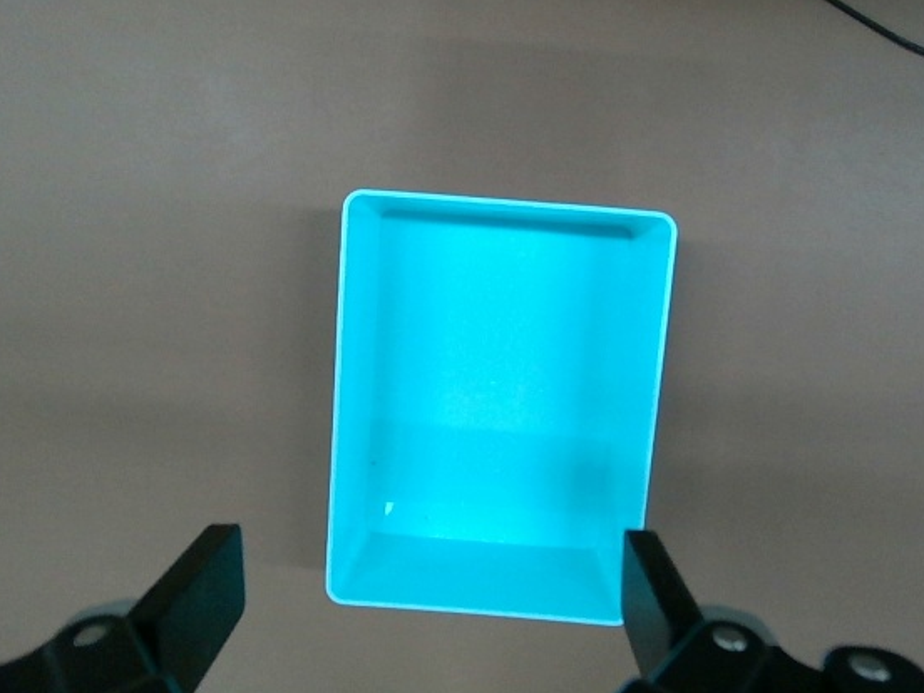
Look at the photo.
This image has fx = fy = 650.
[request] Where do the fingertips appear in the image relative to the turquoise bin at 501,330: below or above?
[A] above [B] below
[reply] B
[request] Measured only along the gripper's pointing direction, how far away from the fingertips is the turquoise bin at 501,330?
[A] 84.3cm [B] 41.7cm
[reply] B
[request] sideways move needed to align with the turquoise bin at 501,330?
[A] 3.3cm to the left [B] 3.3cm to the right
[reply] B
